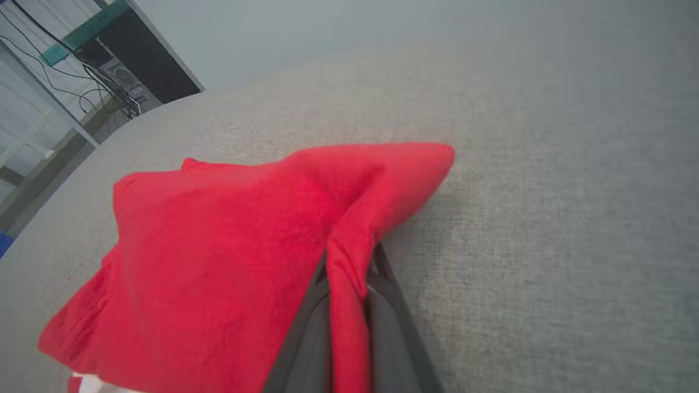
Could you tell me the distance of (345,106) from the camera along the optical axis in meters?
0.239

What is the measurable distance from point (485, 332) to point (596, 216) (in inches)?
2.69

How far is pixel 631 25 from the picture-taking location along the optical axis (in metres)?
0.164

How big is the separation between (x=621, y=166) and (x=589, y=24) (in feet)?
0.452

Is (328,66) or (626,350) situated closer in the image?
(626,350)

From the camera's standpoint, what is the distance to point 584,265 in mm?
103

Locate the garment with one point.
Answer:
(218,262)

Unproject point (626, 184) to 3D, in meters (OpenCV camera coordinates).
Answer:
(0.120, -0.015, 0.112)

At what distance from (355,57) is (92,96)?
1776mm

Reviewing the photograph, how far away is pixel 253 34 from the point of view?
618 millimetres

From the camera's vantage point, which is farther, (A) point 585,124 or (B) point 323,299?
(A) point 585,124

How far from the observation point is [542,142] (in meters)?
0.139

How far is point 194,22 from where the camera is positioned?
62.9 cm

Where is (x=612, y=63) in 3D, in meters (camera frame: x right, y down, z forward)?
(0.156, -0.092, 0.151)

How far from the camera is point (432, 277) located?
124 millimetres

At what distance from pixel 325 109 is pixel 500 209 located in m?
0.181

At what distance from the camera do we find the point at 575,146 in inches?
5.14

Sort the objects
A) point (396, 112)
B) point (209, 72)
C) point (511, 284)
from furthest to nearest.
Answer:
point (209, 72) → point (396, 112) → point (511, 284)
